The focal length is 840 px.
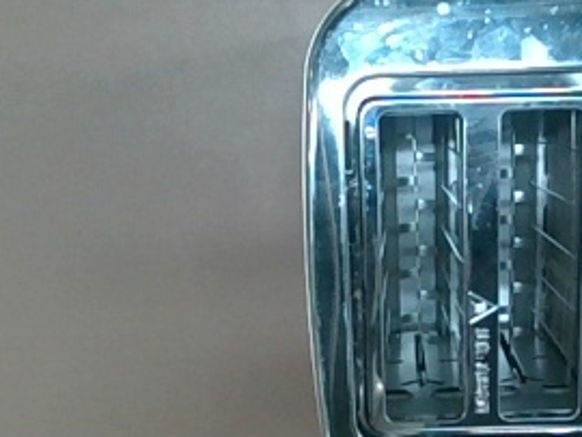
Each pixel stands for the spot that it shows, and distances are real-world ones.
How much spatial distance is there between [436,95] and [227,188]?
22.9cm

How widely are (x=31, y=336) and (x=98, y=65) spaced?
18.7cm

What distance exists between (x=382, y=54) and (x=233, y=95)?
20.8 cm

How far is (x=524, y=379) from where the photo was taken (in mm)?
391

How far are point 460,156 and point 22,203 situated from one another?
0.328 metres

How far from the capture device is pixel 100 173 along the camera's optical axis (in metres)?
0.562

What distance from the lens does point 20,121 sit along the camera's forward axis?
56.4cm

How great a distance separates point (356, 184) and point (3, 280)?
0.312 metres

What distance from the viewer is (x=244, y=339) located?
56.5cm

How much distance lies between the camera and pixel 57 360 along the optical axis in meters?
0.581

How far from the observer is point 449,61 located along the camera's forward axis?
1.142 ft

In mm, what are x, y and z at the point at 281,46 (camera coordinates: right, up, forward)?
(-5, 108, 539)

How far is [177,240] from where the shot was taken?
562mm

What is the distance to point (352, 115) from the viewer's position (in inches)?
14.15

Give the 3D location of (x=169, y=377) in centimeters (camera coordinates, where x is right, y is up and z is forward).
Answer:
(-8.2, -10.9, 57.4)

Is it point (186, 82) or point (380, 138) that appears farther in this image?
point (186, 82)

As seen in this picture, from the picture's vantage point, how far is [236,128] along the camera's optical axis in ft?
1.801

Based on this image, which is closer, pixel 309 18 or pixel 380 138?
pixel 380 138

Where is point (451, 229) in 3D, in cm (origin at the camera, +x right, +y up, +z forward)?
(7.1, -0.5, 36.5)

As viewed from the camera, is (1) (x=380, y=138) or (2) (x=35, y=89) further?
(2) (x=35, y=89)

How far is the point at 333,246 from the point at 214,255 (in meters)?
0.207
